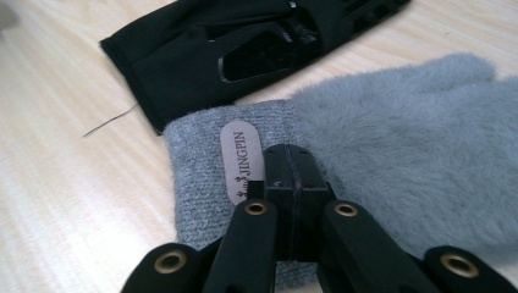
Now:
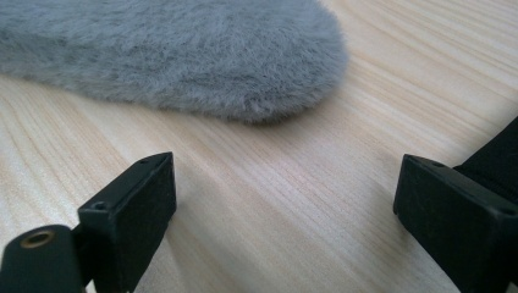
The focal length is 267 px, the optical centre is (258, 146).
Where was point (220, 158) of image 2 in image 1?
out of view
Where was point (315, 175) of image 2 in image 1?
out of view
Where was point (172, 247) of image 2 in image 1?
out of view
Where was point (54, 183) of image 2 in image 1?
out of view
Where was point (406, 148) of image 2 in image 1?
out of view
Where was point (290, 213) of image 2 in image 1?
out of view
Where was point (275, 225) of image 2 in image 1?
out of view
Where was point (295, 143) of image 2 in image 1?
out of view
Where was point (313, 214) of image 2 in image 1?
out of view
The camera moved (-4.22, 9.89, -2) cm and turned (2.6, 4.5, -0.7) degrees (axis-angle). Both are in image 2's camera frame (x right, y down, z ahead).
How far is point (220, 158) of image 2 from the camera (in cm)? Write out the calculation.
Same point in image 1: out of view, so can't triangulate
Estimated depth ~ 11.2 cm
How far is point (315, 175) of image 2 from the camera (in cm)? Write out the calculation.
Same point in image 1: out of view, so can't triangulate
Estimated depth ~ 10.8 cm
